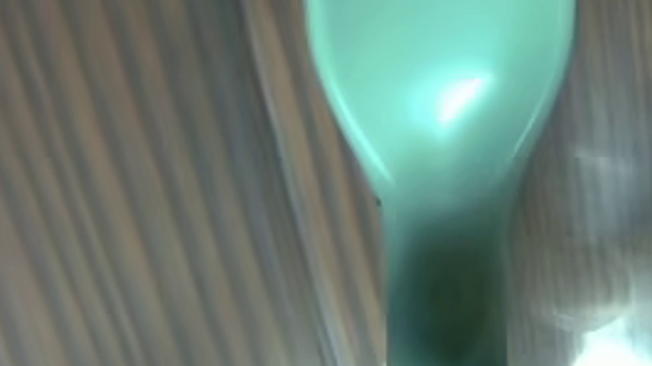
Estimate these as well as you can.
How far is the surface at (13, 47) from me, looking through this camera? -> 16.7 centimetres
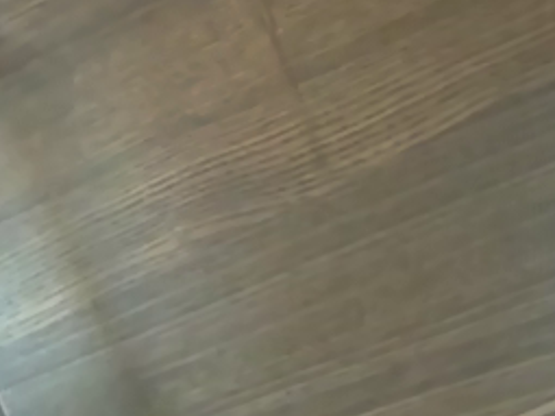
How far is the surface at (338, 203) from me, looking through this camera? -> 30.5 centimetres
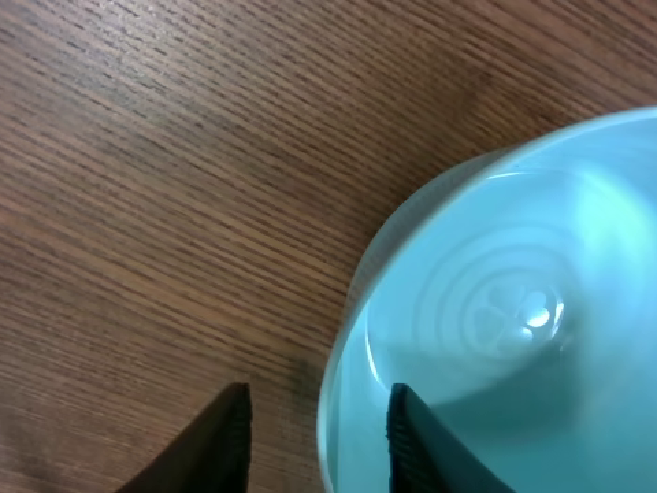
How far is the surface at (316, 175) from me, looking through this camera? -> 12.0 centimetres
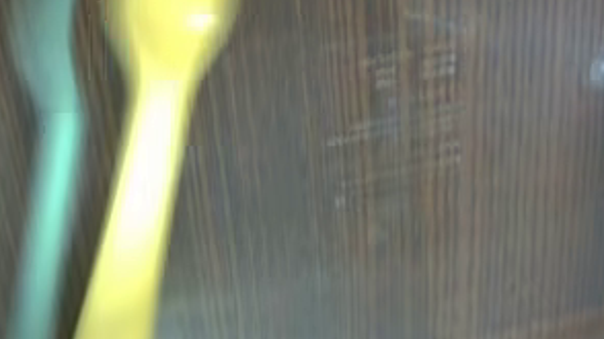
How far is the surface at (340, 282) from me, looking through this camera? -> 19.4 centimetres
